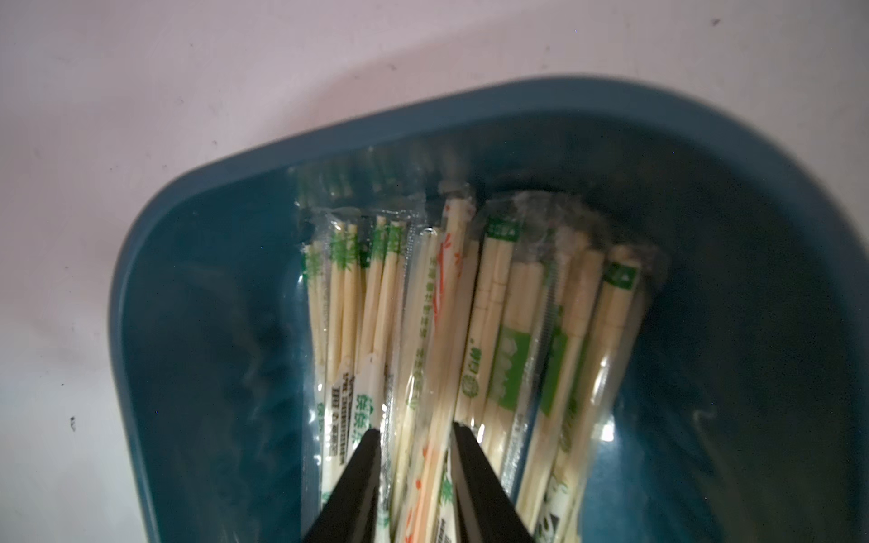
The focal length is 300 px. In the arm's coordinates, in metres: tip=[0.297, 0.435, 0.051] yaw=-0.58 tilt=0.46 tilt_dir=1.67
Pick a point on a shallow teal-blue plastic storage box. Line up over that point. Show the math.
Shallow teal-blue plastic storage box: at (218, 485)
Going straight down, the gripper lands at: (442, 404)
Error right in the image ≈ -0.080 m
Error up in the image ≈ -0.028 m
Image right, in the arm's axes = (cos(yaw), sin(yaw)) = (cos(-0.58), sin(-0.58)) = (0.836, -0.548)
Image up, in the arm's axes = (-sin(yaw), cos(yaw)) = (0.548, 0.836)
Move = error right * image right + error up * image up = -0.080 * (0.836, -0.548) + (-0.028) * (0.548, 0.836) = (-0.082, 0.020) m
New position = tip + move = (0.297, 0.435) + (-0.082, 0.020) = (0.215, 0.455) m
Distance to move = sqrt((-0.082)^2 + 0.020^2) = 0.084 m
Already lined up (within 0.02 m)? 0.084 >= 0.02, so no
